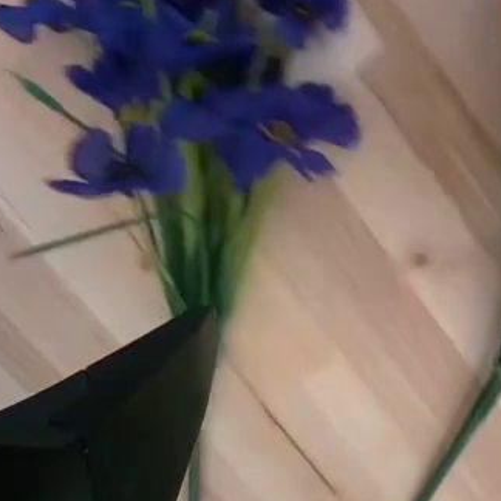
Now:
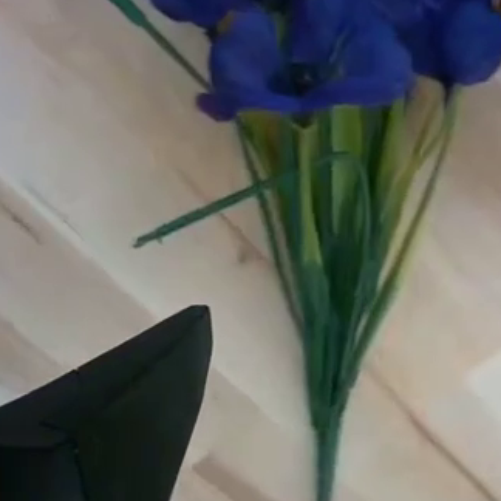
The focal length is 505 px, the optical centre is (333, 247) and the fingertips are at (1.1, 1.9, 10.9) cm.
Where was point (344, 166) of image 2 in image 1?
[190, 220]
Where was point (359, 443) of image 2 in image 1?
[227, 418]
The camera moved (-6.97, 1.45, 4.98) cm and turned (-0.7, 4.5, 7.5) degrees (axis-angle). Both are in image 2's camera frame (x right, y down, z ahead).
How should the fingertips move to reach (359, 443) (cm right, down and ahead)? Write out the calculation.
Match in image 1: (227, 418)
Lens distortion: small
Without the rotation = (227, 418) rotated by (0.7, -4.5, -7.5) degrees = (209, 429)
Disparity in x = 209 - 359 = -150 px
Pixels from centre = 209 - 333 = -124 px
Depth = (focal length * move right - pixels from centre * move ahead) / disparity = (505 * (-6.97) - (-124) * 4.98) / (-150) = (-3519.85 - (-617.52)) / (-150) = -2902.33 / (-150) = 19.3 cm
Right of the camera = (x - centre x) * depth / focal length = (359 - 333) * 19.3 / 505 = 1.0 cm
Down from the camera = (y - centre y) * depth / focal length = (443 - 247) * 19.3 / 505 = 7.5 cm
Offset = (right, down, depth) - fingertips = (1.0, 7.5, 19.3) - (1.1, 1.9, 10.9) = (-0.1, 5.6, 8.4) cm
Between the fingers? no
